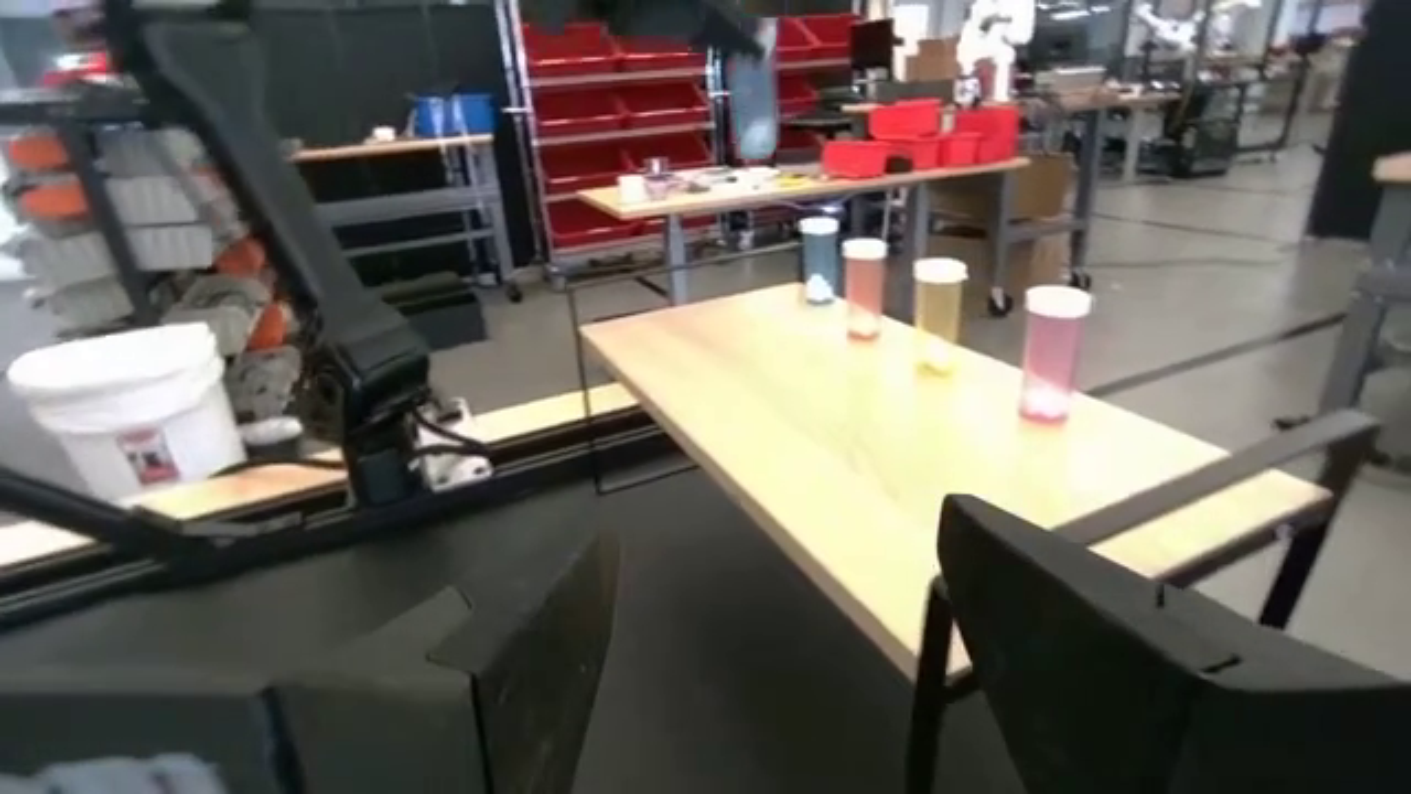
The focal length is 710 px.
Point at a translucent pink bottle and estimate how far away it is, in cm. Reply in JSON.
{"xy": [1054, 305], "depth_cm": 33.2}
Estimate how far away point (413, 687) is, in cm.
5.0
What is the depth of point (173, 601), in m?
0.497
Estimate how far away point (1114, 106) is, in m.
3.457
